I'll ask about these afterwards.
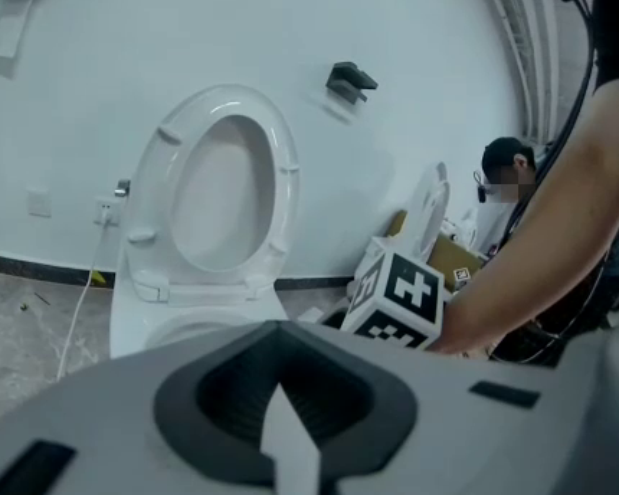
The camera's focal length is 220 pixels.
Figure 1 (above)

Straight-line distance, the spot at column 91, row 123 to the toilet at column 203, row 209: 481 millimeters.
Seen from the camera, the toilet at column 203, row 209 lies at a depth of 422 millimeters.
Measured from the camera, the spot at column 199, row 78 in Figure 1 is 476 millimeters away.
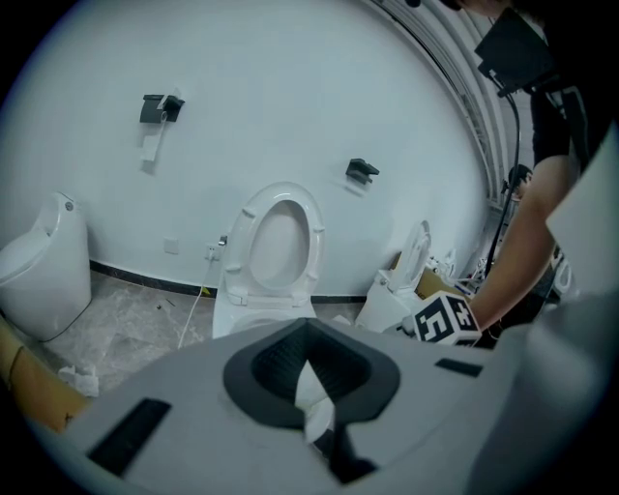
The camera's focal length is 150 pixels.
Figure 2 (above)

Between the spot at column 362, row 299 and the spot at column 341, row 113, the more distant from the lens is the spot at column 362, row 299.
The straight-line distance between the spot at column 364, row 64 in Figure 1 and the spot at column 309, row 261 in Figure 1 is 1019 millimeters.
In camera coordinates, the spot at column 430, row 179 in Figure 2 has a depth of 1100 millimeters.
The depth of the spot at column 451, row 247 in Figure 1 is 1167 millimeters.
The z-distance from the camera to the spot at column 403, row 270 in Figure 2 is 859 millimeters.
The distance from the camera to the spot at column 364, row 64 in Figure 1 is 721 millimeters.
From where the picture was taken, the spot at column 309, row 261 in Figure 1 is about 1234 millimeters away.
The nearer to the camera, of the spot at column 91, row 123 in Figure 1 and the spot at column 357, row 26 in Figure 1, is the spot at column 91, row 123 in Figure 1.
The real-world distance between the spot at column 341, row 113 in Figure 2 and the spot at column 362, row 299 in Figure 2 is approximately 1586 millimeters.
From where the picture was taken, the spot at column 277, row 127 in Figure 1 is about 404 millimeters away.
